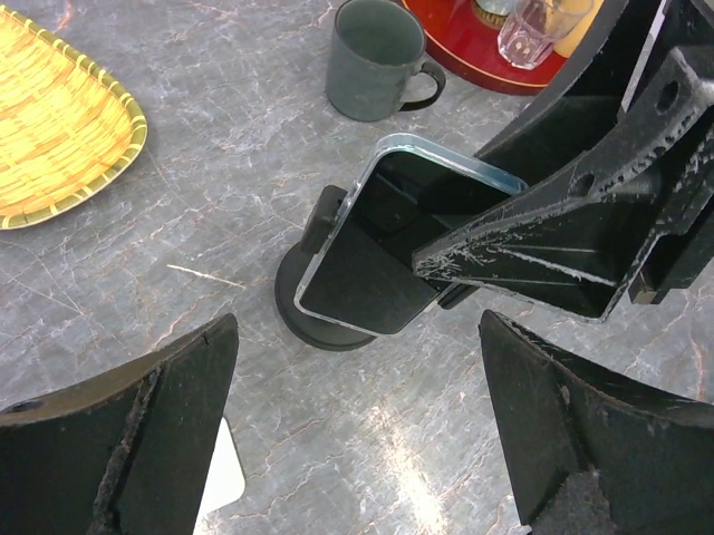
the point at [256, 169] distance to camera (inches)	16.9
distance the point at [146, 28] to the point at [438, 282] (inches)	17.2
depth to the point at [438, 282] (inches)	9.3
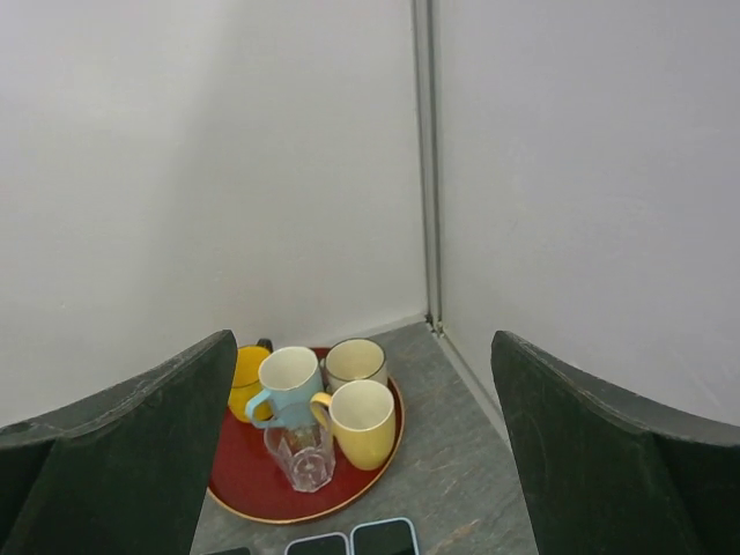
the point at [594, 28] distance to camera (inches)	14.1
distance the point at [316, 229] to the point at [413, 510] (inches)	16.8
depth to the point at [413, 510] (inches)	21.8
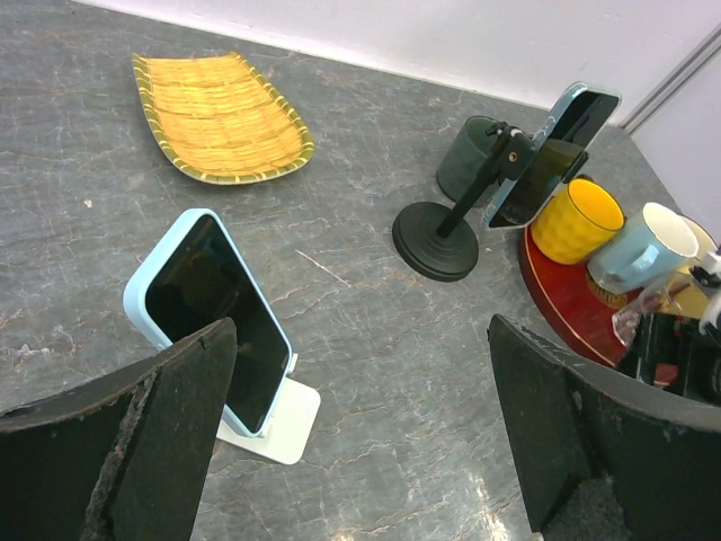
the point at [533, 168] distance to camera (inches)	15.3
distance the point at [533, 168] to the point at [288, 54] (inches)	17.3
depth to the point at [188, 284] (inches)	9.0
